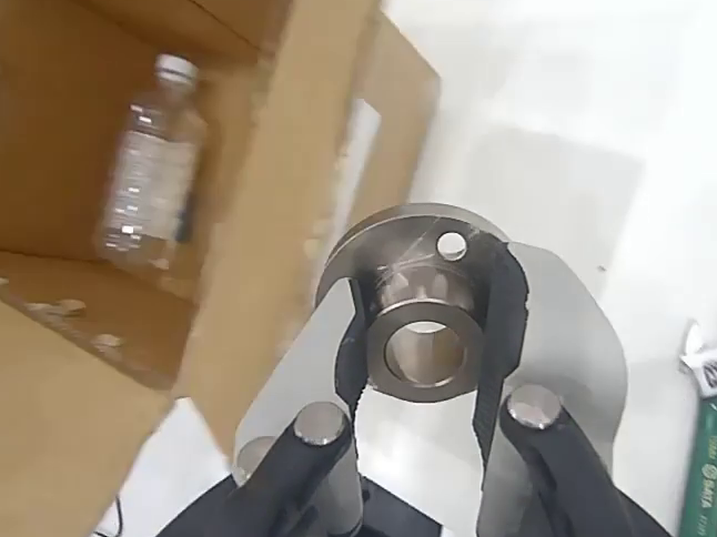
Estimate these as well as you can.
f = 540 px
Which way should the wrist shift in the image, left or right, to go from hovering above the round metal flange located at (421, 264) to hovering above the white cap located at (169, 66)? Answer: left
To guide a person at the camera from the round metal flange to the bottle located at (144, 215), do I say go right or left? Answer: left
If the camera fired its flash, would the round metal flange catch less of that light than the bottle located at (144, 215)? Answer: no
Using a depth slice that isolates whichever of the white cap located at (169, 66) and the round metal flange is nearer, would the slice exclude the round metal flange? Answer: no
